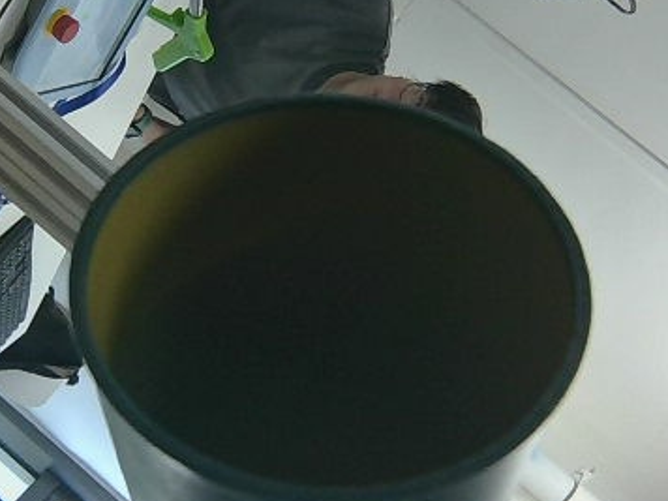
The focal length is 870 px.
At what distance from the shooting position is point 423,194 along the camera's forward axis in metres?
0.163

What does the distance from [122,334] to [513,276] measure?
2.82 inches

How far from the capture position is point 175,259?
168mm

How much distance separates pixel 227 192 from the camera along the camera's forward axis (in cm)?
16.5

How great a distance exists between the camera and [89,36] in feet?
3.174

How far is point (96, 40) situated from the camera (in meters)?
0.986

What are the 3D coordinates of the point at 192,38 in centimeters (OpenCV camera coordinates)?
(-17.5, -26.3, 106.0)

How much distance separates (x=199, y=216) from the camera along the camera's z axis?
6.48 inches

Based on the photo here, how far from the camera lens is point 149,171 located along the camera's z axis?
5.78 inches

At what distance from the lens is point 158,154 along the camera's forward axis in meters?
0.147

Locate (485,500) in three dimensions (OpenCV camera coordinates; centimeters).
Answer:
(2.1, 3.4, 12.5)

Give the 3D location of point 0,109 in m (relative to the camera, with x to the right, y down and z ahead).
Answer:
(-0.203, -0.086, 0.516)

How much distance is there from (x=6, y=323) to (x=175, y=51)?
0.714m

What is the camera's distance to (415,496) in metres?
0.112
